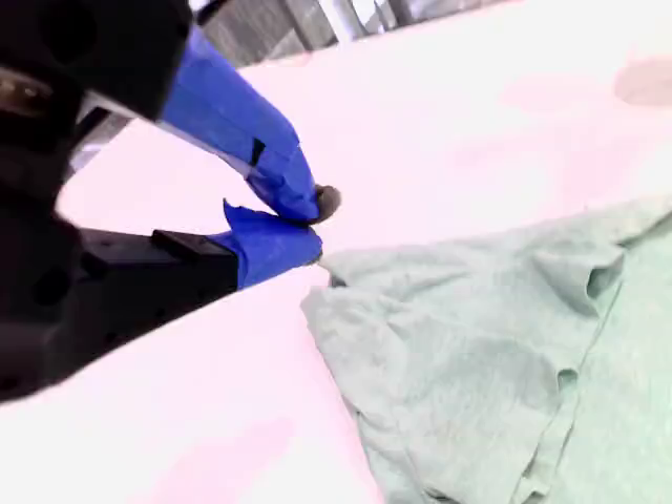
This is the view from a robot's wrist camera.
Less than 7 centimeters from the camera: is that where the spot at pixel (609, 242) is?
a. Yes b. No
b. No

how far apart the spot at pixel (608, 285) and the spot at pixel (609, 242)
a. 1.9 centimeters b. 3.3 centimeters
a. 1.9 centimeters

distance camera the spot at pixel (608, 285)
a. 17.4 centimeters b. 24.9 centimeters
a. 17.4 centimeters

